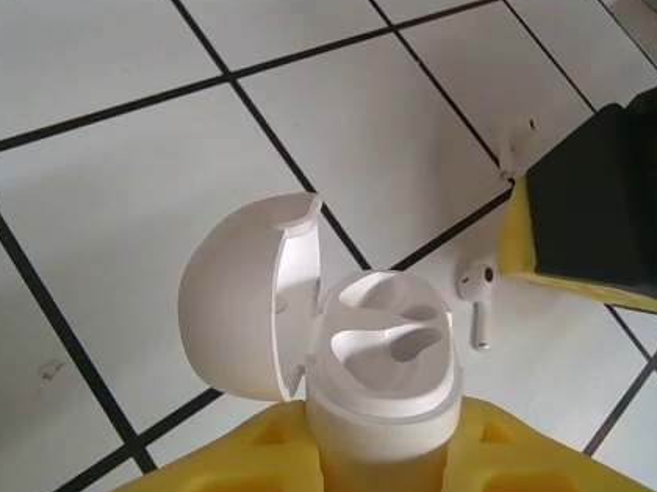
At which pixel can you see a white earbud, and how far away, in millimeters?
(476, 302), 246 millimeters

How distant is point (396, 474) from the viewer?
0.077 metres

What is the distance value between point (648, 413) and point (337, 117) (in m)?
0.183

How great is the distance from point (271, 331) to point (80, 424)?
0.122m

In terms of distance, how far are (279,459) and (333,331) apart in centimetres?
1.7

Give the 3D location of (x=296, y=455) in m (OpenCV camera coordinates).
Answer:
(-0.004, 0.024, 0.074)

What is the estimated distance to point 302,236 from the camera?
8.7cm

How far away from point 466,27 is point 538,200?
0.542ft

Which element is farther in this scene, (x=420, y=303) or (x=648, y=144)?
(x=648, y=144)

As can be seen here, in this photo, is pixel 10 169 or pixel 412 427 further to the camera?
pixel 10 169

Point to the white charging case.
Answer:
[382,363]

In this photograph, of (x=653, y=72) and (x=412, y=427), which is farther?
(x=653, y=72)

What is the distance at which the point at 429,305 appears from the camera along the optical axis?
8.9cm

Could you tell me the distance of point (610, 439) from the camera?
0.803 feet

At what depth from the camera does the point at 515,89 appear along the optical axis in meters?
0.322

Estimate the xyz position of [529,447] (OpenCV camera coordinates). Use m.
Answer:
(0.024, 0.024, 0.074)

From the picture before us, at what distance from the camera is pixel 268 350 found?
74 millimetres

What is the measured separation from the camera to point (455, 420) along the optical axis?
0.079 metres

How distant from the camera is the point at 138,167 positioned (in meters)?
0.211
